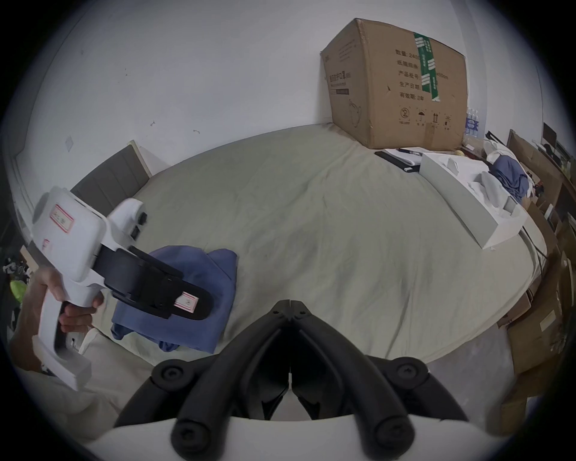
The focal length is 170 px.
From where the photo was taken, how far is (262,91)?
0.83 metres

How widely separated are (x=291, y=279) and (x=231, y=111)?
1150 millimetres

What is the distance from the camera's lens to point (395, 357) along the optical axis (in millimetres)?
131

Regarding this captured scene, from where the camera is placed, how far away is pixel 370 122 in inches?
18.60

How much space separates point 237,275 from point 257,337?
0.675 ft

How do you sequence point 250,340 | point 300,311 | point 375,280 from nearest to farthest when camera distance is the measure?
point 250,340, point 300,311, point 375,280

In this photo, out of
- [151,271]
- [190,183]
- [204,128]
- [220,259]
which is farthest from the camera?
[204,128]

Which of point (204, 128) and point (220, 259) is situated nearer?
point (220, 259)

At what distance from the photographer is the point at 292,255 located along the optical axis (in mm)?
265

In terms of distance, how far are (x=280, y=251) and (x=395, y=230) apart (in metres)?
0.20

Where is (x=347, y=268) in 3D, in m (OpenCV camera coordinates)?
(0.085, 0.054, 0.229)

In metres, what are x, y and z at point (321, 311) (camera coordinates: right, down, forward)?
(0.042, 0.100, 0.195)

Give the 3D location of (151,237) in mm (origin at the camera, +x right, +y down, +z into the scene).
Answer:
(-395, 20, 393)

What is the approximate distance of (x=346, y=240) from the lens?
265 mm

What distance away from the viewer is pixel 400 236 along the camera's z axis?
9.65 inches

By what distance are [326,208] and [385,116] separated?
455mm

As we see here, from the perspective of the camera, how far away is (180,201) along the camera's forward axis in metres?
0.51

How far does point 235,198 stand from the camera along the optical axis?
16.69 inches

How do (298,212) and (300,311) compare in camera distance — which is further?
(298,212)

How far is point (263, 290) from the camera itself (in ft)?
0.76

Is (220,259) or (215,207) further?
(215,207)

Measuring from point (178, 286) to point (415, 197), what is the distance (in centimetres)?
43.9

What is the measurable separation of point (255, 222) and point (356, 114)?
0.62 meters
